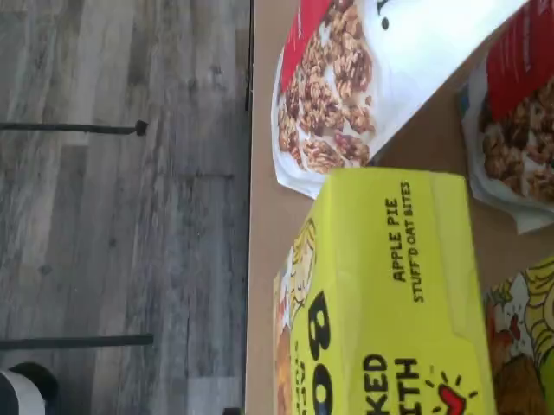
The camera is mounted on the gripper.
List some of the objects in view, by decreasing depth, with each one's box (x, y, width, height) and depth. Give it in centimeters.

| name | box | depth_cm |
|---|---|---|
| granola bag | [460, 0, 94, 233] | 31.1 |
| granola bag | [486, 257, 68, 157] | 25.1 |
| granola bag | [271, 0, 254, 198] | 23.5 |
| yellow snack box | [274, 169, 221, 246] | 15.8 |

